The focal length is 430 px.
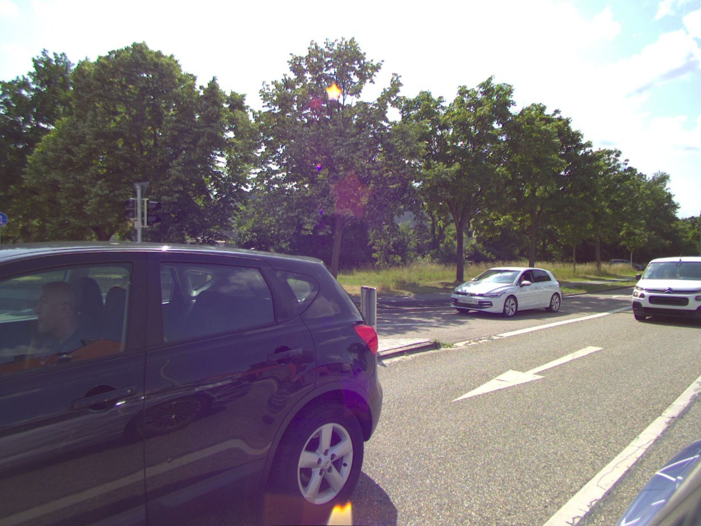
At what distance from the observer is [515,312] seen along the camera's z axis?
42.6 feet

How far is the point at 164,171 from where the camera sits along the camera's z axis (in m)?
20.2

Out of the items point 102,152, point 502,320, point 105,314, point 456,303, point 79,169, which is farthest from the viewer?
point 79,169

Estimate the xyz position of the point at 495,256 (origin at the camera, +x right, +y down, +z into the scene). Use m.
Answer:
(16.63, -0.71, 51.44)

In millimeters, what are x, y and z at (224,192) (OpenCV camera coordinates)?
(-6378, -3446, 21565)

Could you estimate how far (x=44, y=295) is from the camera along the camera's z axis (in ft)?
6.34

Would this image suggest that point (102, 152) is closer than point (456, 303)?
No

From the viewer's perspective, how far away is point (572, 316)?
42.8ft

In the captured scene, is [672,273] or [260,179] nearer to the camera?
[672,273]

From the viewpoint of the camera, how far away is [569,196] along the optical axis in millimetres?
31281

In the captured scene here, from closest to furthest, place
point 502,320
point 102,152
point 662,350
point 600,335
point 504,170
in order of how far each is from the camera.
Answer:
point 662,350, point 600,335, point 502,320, point 102,152, point 504,170

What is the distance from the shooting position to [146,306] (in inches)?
129

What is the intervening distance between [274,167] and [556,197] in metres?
21.2

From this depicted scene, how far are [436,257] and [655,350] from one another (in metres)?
45.5

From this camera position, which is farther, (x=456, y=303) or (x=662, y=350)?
(x=456, y=303)

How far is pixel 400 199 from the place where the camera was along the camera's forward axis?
1952 cm

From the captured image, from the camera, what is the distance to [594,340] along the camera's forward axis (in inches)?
348

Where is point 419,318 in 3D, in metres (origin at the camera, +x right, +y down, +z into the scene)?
(1.84, 1.46, 12.00)

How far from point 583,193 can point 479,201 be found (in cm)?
1076

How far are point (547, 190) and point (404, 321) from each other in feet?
75.4

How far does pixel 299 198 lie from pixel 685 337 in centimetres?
1207

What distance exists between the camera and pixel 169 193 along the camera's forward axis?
59.4 ft

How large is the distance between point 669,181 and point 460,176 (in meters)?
77.0
